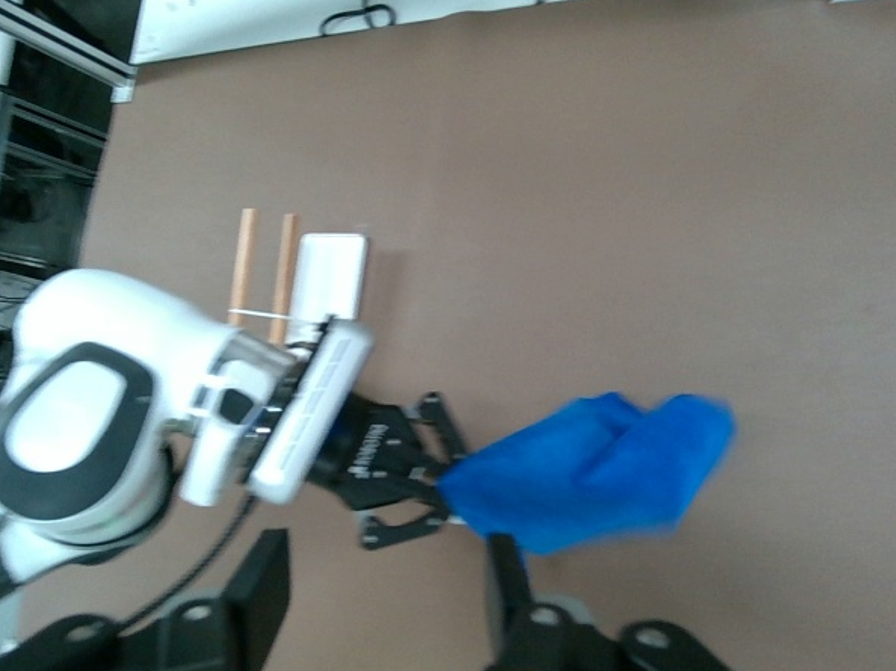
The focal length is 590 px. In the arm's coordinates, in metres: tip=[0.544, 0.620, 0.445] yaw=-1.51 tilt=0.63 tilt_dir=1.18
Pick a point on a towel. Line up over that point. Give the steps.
Towel: pixel (591, 473)
Going straight down, the gripper lands at: (639, 481)
Offset right in the image ≈ -0.029 m
Offset up in the image ≈ 0.006 m
Image right, in the arm's axes = (cos(yaw), sin(yaw)) = (cos(-1.51), sin(-1.51)) = (0.061, -0.998)
Image up, in the arm's axes = (-sin(yaw), cos(yaw)) = (0.998, 0.061)
Move = offset right × image right + offset up × image up = -0.029 × (0.061, -0.998) + 0.006 × (0.998, 0.061) = (0.004, 0.029) m
New position = tip + move = (0.544, 0.620) + (0.004, 0.029) = (0.548, 0.649) m
Distance to move = √(0.004² + 0.029²) = 0.029 m
Already lined up (within 0.02 m)? 0.029 ≥ 0.02, so no
